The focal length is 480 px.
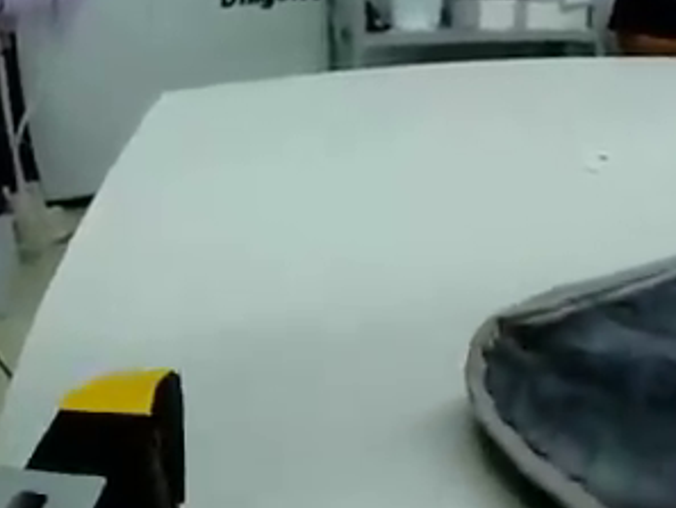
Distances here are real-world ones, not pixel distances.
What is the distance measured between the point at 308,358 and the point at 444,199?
0.19 metres

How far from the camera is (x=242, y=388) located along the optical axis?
0.21m

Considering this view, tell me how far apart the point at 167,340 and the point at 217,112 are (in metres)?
0.50

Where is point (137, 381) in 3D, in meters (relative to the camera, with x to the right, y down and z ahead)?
(-0.050, 0.032, 0.109)

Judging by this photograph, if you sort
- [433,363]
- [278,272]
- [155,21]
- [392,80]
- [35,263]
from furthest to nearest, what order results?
1. [155,21]
2. [35,263]
3. [392,80]
4. [278,272]
5. [433,363]

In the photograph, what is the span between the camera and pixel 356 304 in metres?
0.26

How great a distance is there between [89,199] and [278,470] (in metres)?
2.67

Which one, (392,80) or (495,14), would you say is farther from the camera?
(495,14)

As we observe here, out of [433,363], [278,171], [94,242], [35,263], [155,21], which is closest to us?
[433,363]

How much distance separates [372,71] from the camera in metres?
0.86

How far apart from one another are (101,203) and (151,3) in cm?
218.5

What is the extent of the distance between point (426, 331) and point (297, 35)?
248.7 centimetres

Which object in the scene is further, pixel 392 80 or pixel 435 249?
pixel 392 80

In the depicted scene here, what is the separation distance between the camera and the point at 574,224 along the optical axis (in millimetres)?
311

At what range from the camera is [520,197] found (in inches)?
14.07

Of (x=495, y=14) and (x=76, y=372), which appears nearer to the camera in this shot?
(x=76, y=372)

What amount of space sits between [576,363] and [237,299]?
182 millimetres

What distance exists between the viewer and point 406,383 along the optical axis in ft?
0.68

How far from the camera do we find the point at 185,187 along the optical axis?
1.399ft

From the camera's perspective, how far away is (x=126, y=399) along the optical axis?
100 millimetres

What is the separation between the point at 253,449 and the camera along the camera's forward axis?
0.18 m

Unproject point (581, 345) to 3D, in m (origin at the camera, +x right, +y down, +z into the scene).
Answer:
(0.106, 0.045, 0.195)

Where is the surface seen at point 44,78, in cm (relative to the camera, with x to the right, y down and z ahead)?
(-157.3, -78.5, 204.9)
